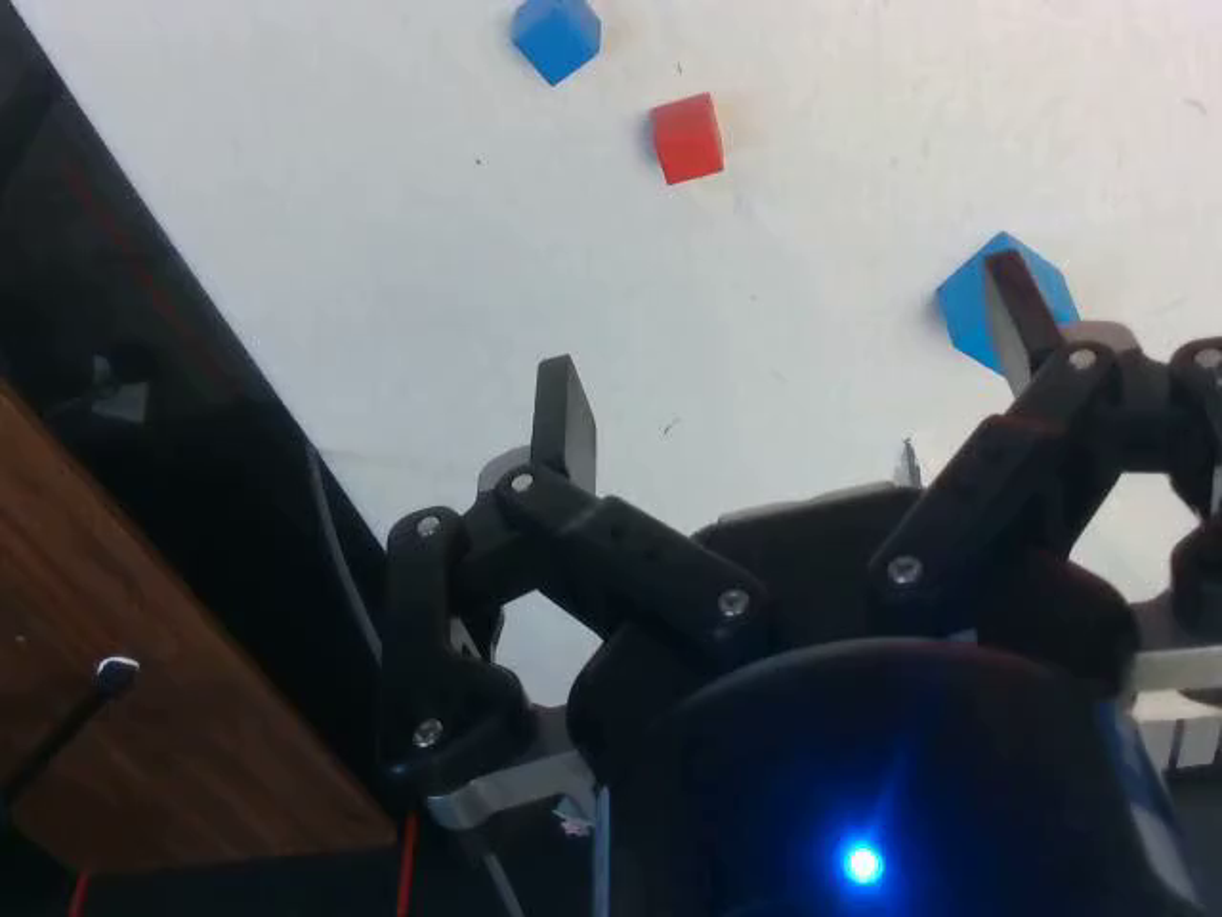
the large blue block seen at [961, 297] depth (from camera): 64.6 centimetres.
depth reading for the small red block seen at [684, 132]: 56.1 centimetres.
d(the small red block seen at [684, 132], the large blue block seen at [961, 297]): 19.1 centimetres.
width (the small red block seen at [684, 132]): 3.1 centimetres.
